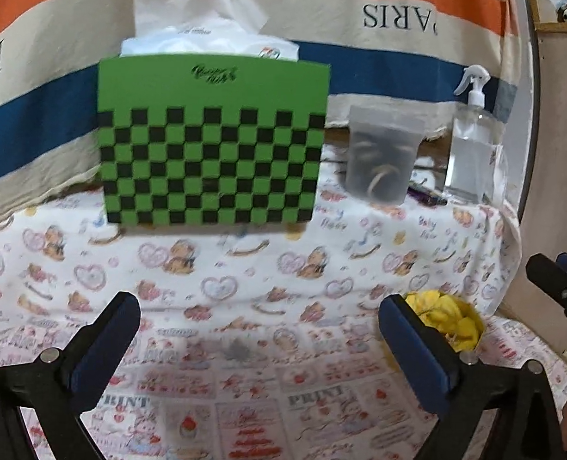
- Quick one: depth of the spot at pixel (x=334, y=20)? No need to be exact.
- 27 cm
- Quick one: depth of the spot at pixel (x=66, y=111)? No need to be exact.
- 18 cm
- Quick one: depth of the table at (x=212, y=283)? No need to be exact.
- 27 cm
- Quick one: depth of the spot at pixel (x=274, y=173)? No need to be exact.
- 22 cm
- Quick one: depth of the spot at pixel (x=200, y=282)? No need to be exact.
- 26 cm
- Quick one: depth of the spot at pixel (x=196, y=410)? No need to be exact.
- 20 cm
